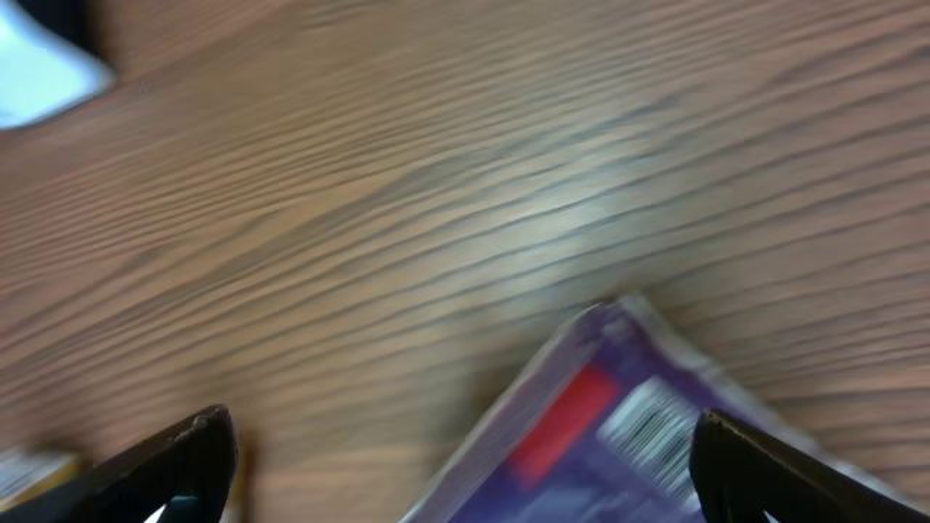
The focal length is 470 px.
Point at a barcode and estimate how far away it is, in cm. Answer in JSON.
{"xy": [647, 429], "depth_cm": 18.4}
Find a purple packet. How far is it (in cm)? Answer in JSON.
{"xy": [573, 455], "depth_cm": 19.2}
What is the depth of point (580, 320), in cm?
19.2
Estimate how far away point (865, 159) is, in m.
0.17
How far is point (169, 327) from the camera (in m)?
0.25
